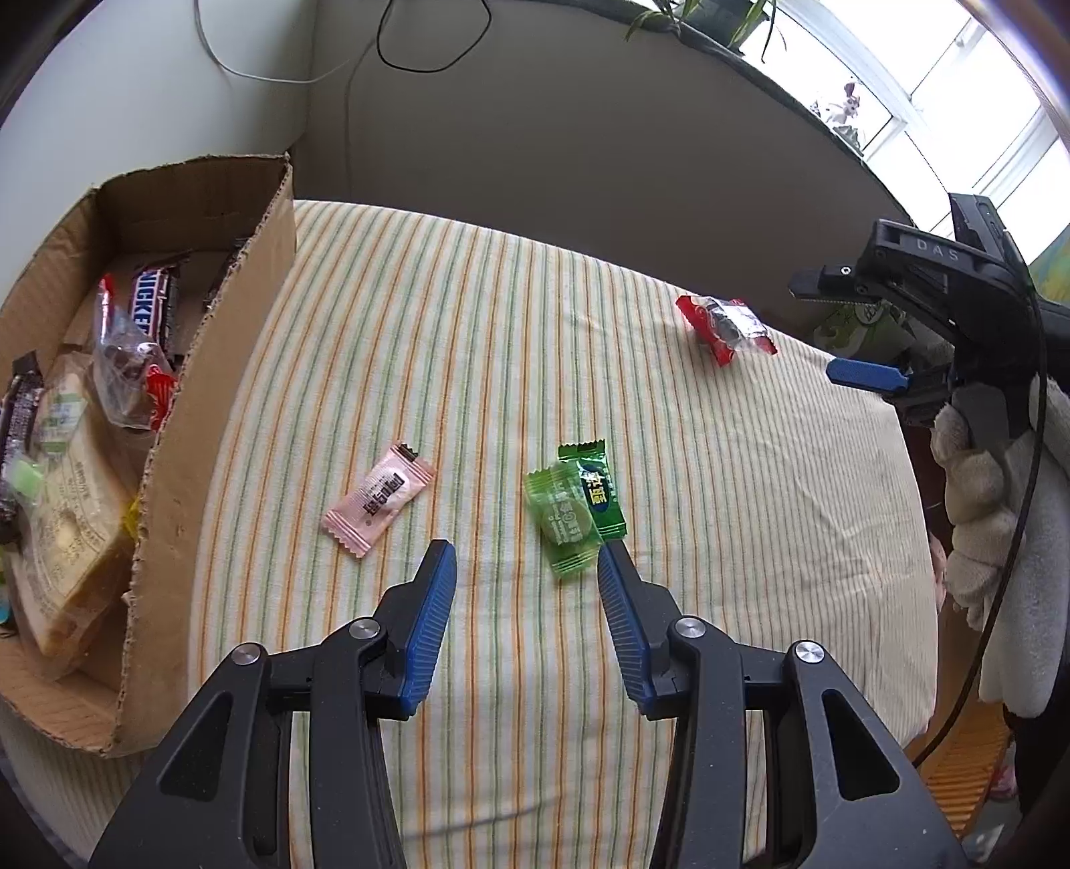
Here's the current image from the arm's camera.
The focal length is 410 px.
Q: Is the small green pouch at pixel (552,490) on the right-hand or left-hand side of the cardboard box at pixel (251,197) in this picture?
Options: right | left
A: right
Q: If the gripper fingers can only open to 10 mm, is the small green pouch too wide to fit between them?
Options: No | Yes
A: Yes
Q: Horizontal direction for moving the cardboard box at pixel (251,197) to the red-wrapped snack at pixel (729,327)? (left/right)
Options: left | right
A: right
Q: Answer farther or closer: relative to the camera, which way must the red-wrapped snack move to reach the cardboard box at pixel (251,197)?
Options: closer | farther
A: closer
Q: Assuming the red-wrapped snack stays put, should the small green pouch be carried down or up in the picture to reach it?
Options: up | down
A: up
